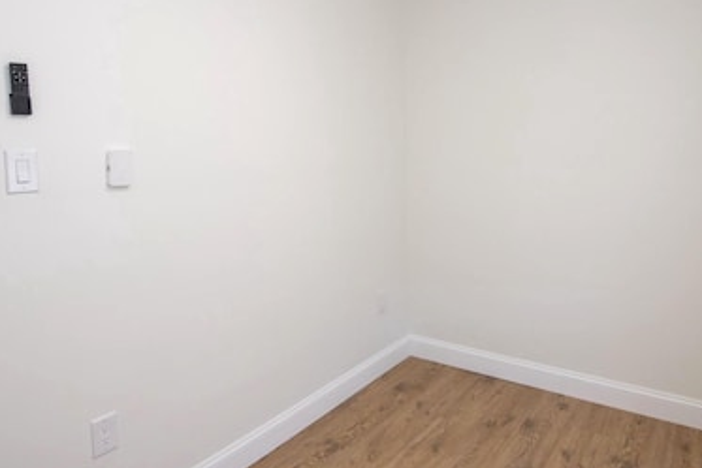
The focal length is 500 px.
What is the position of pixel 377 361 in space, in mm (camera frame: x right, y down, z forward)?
(174, 760, 3128)

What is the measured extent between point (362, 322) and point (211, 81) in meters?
1.66

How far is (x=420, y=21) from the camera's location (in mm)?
2980

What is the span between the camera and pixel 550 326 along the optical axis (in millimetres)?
2819

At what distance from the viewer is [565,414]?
8.65 feet

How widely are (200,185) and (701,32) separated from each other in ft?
7.76

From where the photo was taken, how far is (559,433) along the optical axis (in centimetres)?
248

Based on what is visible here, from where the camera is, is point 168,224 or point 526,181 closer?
point 168,224

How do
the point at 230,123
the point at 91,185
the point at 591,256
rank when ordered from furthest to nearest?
the point at 591,256 → the point at 230,123 → the point at 91,185

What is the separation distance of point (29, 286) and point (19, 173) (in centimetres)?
35

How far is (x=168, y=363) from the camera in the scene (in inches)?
79.4

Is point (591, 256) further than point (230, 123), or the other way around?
point (591, 256)

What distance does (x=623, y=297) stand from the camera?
255 cm

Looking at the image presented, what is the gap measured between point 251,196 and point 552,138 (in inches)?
64.2

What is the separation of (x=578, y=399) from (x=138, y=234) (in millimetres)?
2391

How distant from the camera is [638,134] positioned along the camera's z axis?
236 centimetres

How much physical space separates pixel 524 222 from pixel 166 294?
75.3 inches

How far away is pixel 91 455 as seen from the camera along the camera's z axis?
6.01 feet

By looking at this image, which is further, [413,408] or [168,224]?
[413,408]

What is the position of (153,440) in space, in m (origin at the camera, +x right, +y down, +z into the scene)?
(-0.73, 0.76, 2.01)

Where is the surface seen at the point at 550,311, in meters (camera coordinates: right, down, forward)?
(1.14, 0.42, 2.81)

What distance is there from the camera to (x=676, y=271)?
93.7 inches

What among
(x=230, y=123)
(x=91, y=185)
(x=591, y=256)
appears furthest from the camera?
(x=591, y=256)
